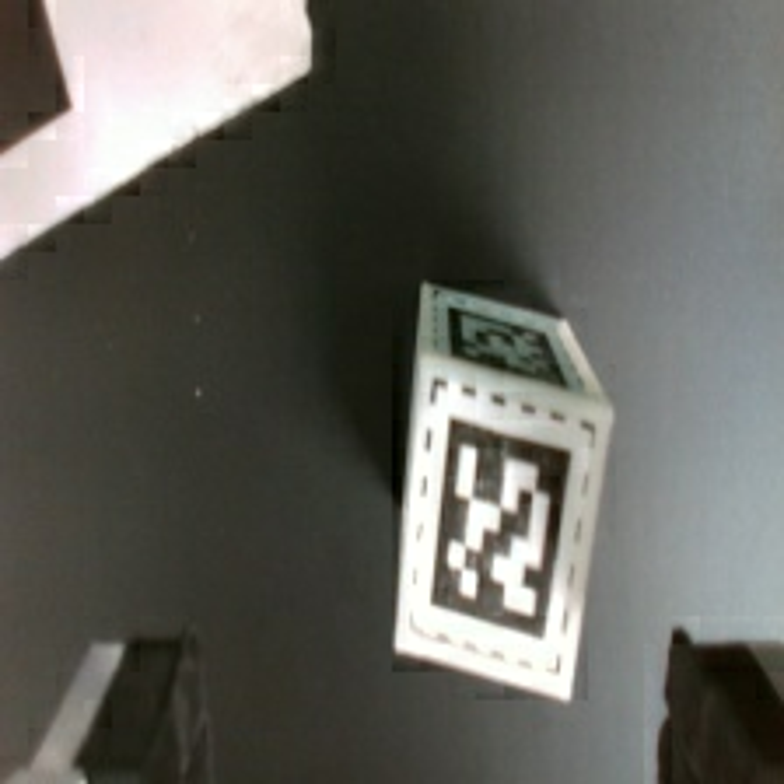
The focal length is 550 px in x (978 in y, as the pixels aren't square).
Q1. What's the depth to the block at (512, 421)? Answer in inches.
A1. 4 inches

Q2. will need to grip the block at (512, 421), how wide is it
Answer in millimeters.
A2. 31 millimeters

